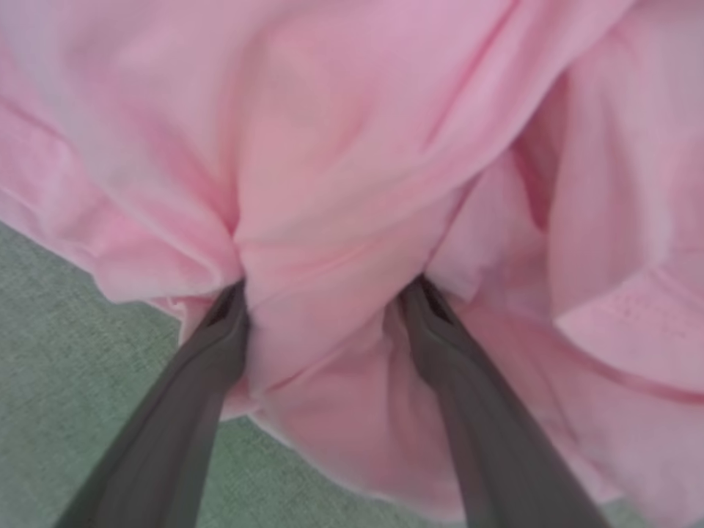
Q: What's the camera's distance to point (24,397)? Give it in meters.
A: roughly 0.082 meters
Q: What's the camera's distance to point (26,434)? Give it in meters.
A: roughly 0.082 meters
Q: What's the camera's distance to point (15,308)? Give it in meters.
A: roughly 0.082 meters
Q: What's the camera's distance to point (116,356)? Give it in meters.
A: roughly 0.087 meters
